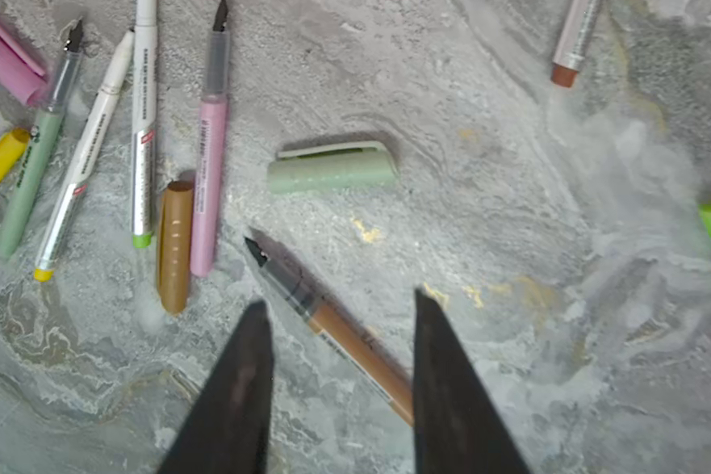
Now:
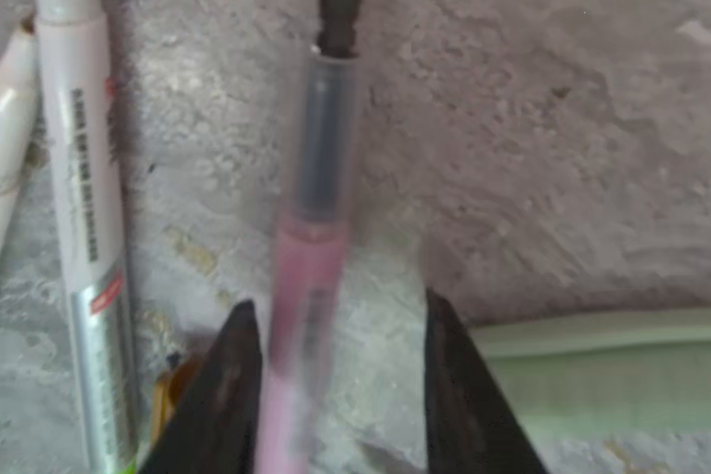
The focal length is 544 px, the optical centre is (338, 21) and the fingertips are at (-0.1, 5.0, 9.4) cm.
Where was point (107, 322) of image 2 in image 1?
[146, 152]
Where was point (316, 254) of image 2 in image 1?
[215, 109]
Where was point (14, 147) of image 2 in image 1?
[121, 75]
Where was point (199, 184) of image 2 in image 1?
[185, 95]
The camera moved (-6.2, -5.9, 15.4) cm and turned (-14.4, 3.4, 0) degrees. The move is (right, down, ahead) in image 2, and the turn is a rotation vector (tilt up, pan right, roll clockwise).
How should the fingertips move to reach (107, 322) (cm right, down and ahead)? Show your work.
Match in image 1: (146, 152)
Lens distortion: small
With the camera's turn undone = (146, 152) rotated by (14.4, -3.4, 0) degrees = (115, 14)
Shift in y = 14 - 322 = -308 px
Pixels from centre = 14 - 21 = -7 px
Depth = (focal length · move down - pixels from centre · move ahead) / shift = (544 · (-5.9) - (-7) · 15.4) / (-308) = (-3209.6 - (-107.8)) / (-308) = -3101.8 / (-308) = 10.1 cm
Right of the camera ≈ -4.3 cm
Down from the camera ≈ 5.2 cm
Offset = (right, down, depth) - fingertips = (-4.3, 5.2, 10.1) - (-0.1, 5.0, 9.4) = (-4.2, 0.2, 0.7) cm
Would closing now pinch that exact spot? maybe
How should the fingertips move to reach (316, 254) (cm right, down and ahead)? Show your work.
Match in image 1: (215, 109)
Lens distortion: small
With the camera's turn undone = (215, 109) rotated by (14.4, -3.4, 0) degrees = (182, -28)
Shift in y = -28 - 254 = -282 px
Pixels from centre = -28 - 21 = -49 px
Depth = (focal length · move down - pixels from centre · move ahead) / shift = (544 · (-5.9) - (-49) · 15.4) / (-282) = (-3209.6 - (-754.6)) / (-282) = -2455 / (-282) = 8.7 cm
Right of the camera ≈ -0.3 cm
Down from the camera ≈ 3.5 cm
Offset = (right, down, depth) - fingertips = (-0.3, 3.5, 8.7) - (-0.1, 5.0, 9.4) = (-0.2, -1.5, -0.7) cm
Would closing now pinch that exact spot? maybe
